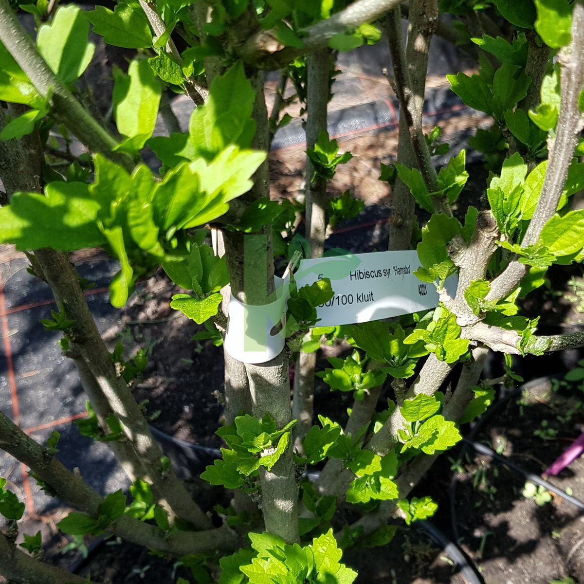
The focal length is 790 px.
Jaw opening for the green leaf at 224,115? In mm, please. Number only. 30
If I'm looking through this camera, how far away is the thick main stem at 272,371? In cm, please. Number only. 54
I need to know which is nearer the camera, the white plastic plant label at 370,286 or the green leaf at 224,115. green leaf
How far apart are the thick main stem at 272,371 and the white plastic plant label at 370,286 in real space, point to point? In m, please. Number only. 0.10
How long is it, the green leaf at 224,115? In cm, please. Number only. 5
